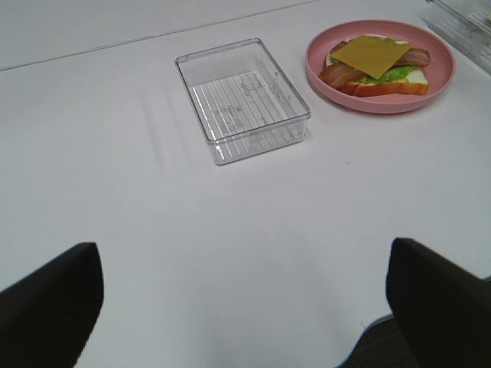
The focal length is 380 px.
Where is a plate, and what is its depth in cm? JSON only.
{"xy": [440, 70], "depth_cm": 54.8}
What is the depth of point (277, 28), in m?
0.681
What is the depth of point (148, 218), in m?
0.429
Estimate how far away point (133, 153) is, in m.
0.497
